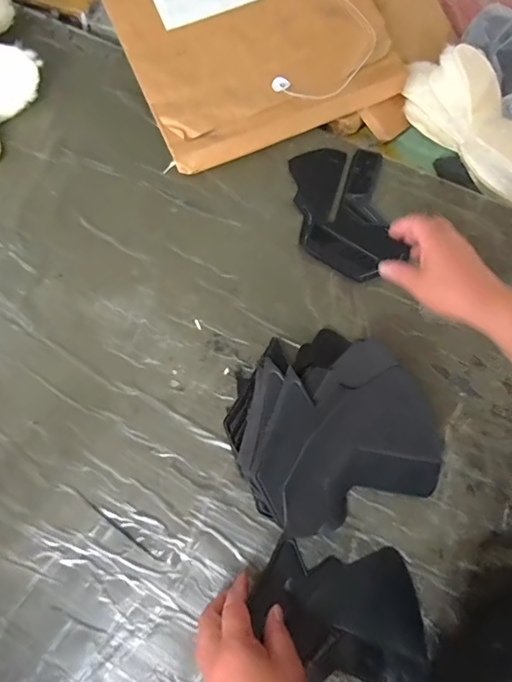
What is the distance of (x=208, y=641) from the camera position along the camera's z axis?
0.405 metres

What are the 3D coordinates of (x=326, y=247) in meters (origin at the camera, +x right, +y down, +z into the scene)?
(0.089, -0.118, 0.567)

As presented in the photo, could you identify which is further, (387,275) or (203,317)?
(203,317)

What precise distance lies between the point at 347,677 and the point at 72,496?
12.19 inches

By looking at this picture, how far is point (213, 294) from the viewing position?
55.9 centimetres

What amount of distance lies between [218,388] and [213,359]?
34mm

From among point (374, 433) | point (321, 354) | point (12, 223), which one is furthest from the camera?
point (12, 223)

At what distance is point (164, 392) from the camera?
52.7cm

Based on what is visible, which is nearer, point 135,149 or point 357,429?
point 357,429

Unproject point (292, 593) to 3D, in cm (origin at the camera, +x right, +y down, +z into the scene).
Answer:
(3.6, 23.9, 47.1)

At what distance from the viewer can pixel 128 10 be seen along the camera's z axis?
1.922ft

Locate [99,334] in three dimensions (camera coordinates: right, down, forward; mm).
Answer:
(-183, -10, 549)

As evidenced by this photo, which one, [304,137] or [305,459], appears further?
[304,137]

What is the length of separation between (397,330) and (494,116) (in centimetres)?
32.5

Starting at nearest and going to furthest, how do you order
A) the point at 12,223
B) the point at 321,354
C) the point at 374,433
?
the point at 374,433
the point at 321,354
the point at 12,223

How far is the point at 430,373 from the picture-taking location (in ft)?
1.728

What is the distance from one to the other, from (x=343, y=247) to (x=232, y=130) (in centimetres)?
21.3

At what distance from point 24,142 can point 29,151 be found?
19mm

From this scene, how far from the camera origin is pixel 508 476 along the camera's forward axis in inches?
19.31

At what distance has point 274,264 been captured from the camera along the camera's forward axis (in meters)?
0.564

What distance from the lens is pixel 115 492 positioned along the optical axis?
0.500 m

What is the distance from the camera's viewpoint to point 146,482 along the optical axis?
1.645 feet

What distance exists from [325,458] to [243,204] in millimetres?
323
